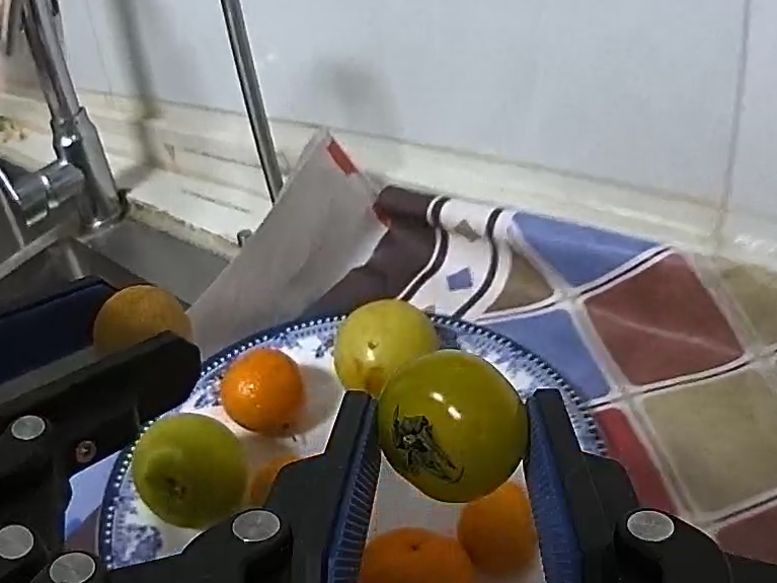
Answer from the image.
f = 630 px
Operator: If the photo were read like a map with north at the top, which of the green fruit at (450,418) or the small yellow fruit at (135,312) would be further south?
Robot: the green fruit
Operator: To put a marker next to the small yellow fruit at (135,312) on the side farthest from the green fruit at (450,418), should it go on the left or right of the small yellow fruit at (135,312) in the photo?
Robot: left
Operator: Measuring how far the green fruit at (450,418) is from the small yellow fruit at (135,312), with the tape's end hooked on the small yellow fruit at (135,312), which way does the tape run across the photo: right or left?
Robot: right
